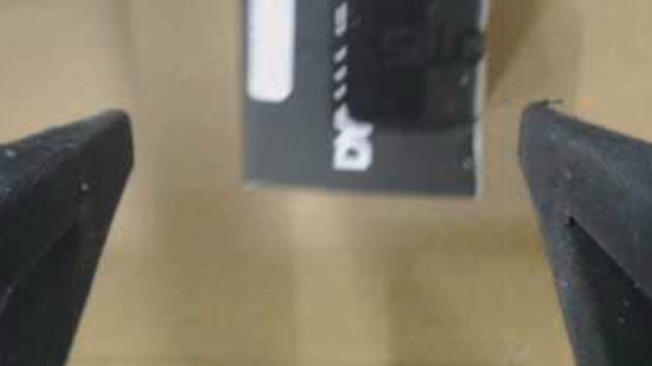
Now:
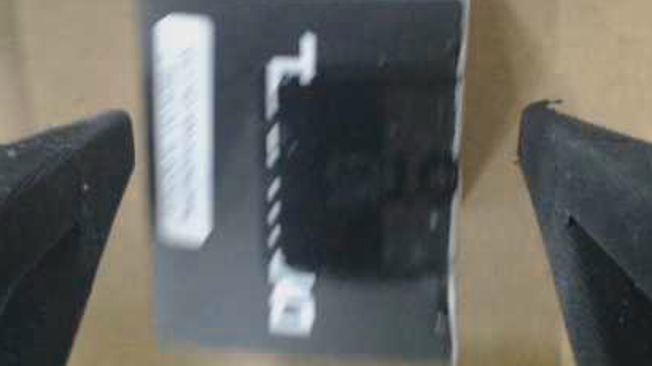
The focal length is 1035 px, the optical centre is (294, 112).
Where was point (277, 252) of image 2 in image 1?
[343, 105]
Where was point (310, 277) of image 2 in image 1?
[369, 126]
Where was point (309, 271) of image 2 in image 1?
[368, 121]
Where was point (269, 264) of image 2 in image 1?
[335, 114]
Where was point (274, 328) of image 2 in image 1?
[338, 165]
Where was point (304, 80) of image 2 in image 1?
out of view
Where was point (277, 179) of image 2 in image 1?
[344, 46]
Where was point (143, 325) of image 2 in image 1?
[218, 204]
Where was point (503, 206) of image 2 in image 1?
[520, 101]
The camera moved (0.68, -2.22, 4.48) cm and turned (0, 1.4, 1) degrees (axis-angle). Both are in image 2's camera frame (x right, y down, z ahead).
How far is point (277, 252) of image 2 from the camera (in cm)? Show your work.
Same point in image 1: (343, 105)
Lens distortion: small
Corrected for the turn = (343, 105) rotated by (0, -1.4, -1) degrees = (318, 104)
Shift in y = 104 - 252 = -148 px
Pixels from centre = 104 - 112 = -8 px
Depth = (focal length × move down - pixels from centre × move ahead) / shift = (1035 × (-2.22) - (-8) × 4.48) / (-148) = (-2297.7 - (-35.84)) / (-148) = -2261.86 / (-148) = 15.3 cm
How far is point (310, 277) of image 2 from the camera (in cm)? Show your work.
Same point in image 1: (369, 126)
Lens distortion: small
Corrected for the turn = (369, 126) rotated by (0, -1.4, -1) degrees = (344, 125)
Shift in y = 125 - 277 = -152 px
Pixels from centre = 125 - 112 = 13 px
Depth = (focal length × move down - pixels from centre × move ahead) / shift = (1035 × (-2.22) - 13 × 4.48) / (-152) = (-2297.7 - 58.24) / (-152) = -2355.94 / (-152) = 15.5 cm
